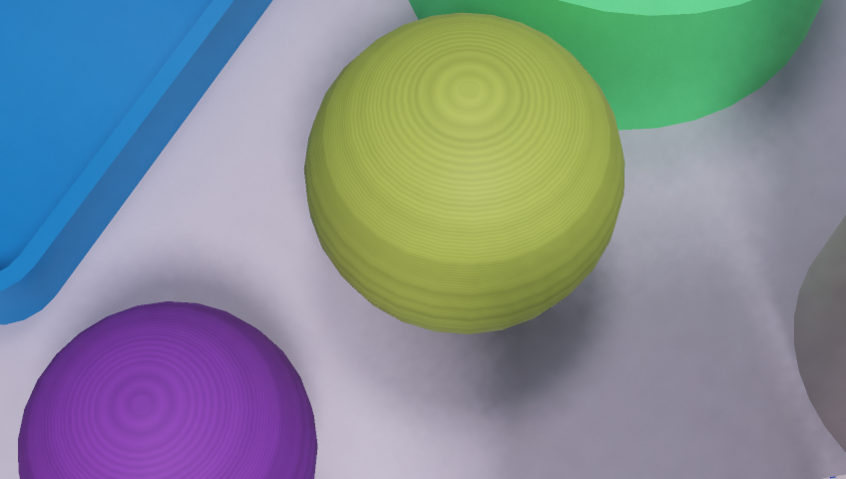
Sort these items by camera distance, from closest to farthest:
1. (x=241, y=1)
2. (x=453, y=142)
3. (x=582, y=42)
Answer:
(x=453, y=142), (x=582, y=42), (x=241, y=1)

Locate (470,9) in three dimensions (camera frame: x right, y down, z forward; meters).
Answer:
(0.011, -0.053, 0.286)

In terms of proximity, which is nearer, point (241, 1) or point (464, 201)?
point (464, 201)

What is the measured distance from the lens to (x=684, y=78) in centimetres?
28.6

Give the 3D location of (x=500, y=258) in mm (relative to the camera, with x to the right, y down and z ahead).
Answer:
(15, 4, 235)

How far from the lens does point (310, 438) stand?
238mm

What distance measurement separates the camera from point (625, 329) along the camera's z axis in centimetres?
28.4

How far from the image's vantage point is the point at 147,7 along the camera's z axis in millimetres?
317

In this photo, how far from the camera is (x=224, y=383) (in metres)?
0.22

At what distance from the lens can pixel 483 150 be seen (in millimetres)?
229

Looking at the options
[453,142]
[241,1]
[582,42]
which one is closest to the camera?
[453,142]

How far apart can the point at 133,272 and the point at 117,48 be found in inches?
2.38

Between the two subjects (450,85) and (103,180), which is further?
(103,180)

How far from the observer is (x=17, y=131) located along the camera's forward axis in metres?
0.30

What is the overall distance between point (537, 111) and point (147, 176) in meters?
0.11

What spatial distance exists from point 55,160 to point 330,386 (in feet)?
0.29

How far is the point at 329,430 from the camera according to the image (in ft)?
0.90

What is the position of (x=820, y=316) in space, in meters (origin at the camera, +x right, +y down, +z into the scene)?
(0.084, 0.016, 0.263)

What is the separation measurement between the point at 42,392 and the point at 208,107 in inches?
4.01

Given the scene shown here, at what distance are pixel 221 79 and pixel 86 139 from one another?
0.04m

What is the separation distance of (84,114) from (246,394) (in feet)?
0.36

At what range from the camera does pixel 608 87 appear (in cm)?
28.9
